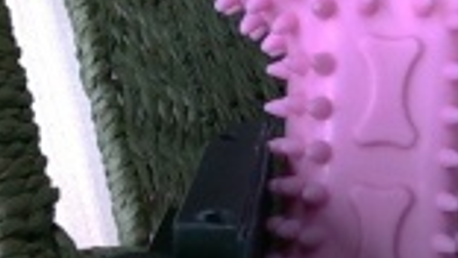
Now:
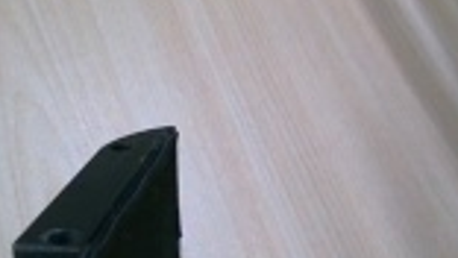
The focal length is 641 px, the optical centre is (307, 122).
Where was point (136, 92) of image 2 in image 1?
out of view
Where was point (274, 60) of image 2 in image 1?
out of view
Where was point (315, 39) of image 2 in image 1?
hidden
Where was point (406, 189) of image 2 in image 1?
out of view
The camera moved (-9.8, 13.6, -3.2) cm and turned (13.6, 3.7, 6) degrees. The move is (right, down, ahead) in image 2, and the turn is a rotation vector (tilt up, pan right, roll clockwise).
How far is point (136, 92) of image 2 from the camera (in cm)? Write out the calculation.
Match in image 1: out of view, so can't triangulate
Depth by eye: about 23.8 cm
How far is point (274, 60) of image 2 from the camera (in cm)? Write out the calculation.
Match in image 1: out of view, so can't triangulate
Depth by eye: about 23.2 cm
